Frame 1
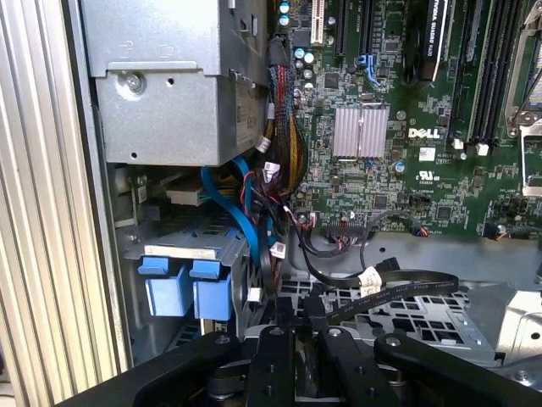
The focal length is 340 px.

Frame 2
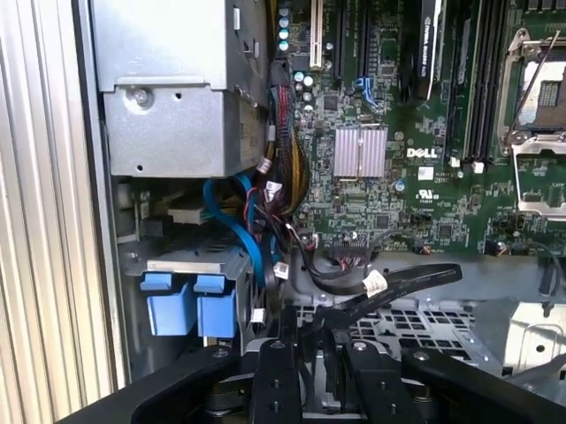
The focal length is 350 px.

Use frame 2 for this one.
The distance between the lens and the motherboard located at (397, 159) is 309 millimeters.
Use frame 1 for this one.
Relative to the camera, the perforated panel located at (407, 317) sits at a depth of 289 millimeters.
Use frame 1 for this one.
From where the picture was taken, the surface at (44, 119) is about 350 millimeters away.
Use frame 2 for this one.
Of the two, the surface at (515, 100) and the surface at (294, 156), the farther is the surface at (515, 100).
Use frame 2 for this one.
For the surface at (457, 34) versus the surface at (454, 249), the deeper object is the surface at (454, 249).
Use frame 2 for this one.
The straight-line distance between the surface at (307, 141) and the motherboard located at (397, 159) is 81 millimeters.
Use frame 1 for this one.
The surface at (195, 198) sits 242 millimeters from the camera.
